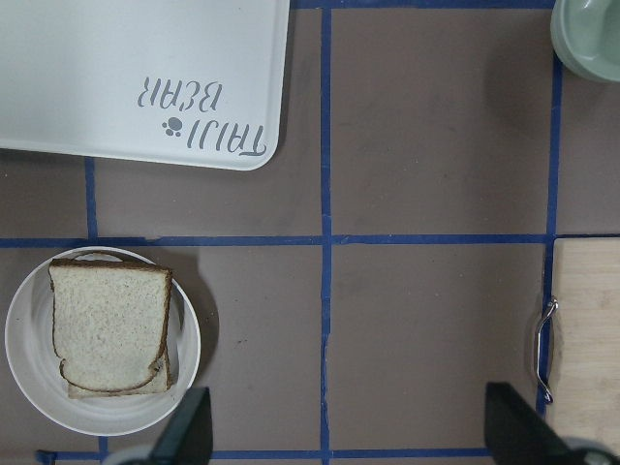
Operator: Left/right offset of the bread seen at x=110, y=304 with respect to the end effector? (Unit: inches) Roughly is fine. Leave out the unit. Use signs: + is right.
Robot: -8
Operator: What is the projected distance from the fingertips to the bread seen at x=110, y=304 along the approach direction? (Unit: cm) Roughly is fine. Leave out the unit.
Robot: 28
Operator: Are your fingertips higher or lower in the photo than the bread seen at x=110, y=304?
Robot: Lower.
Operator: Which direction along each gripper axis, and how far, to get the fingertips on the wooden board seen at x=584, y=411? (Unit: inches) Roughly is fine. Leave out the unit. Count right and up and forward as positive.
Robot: [11, -6, 12]
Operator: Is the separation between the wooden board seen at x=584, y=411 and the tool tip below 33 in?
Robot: Yes.
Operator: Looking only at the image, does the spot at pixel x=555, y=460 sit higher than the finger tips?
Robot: No.
